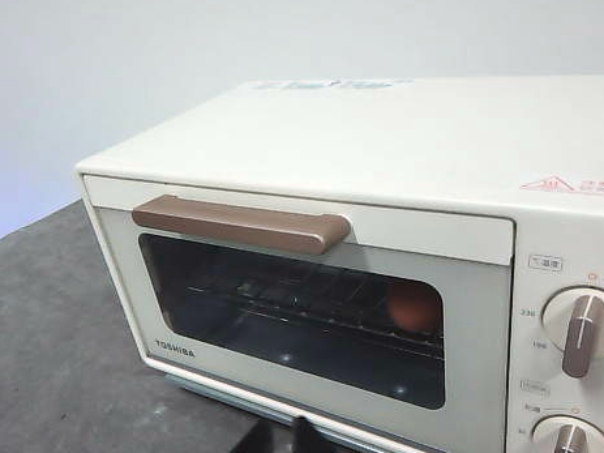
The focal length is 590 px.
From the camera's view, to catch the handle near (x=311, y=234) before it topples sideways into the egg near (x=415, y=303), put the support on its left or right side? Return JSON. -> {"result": "right"}
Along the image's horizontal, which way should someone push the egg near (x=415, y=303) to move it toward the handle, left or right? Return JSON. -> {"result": "left"}
